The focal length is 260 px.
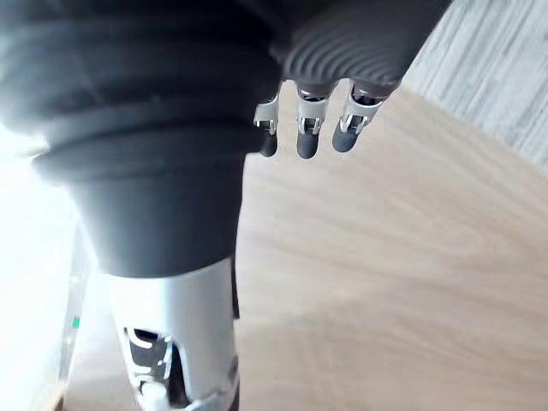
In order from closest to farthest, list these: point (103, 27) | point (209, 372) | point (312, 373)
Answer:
point (103, 27)
point (209, 372)
point (312, 373)

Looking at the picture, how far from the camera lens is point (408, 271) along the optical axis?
0.374 m

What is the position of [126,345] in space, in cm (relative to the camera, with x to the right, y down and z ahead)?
(-3.5, 3.2, 6.4)

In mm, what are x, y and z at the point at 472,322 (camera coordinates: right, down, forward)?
(327, 169, 403)

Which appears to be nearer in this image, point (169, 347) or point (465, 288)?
point (169, 347)

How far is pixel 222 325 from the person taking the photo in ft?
0.220

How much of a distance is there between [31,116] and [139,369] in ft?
0.197

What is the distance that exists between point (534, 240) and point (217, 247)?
1.854ft

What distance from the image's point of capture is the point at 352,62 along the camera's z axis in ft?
0.251

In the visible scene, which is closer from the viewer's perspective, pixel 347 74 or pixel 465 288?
pixel 347 74

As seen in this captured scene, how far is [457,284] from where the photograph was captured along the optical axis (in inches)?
15.35

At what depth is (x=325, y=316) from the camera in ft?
1.185

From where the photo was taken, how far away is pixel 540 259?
1.358 feet

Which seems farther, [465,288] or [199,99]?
[465,288]

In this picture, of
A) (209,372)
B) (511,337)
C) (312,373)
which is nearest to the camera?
(209,372)

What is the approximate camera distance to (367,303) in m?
0.370

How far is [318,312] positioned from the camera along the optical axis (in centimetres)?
35.9

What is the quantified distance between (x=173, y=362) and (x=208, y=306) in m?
0.015

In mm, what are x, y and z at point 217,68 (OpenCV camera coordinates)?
(-9, -28, 48)

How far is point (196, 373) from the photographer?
0.209 feet

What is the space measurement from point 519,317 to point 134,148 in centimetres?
61.3

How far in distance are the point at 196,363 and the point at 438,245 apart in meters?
0.416

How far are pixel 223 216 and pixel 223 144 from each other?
16mm
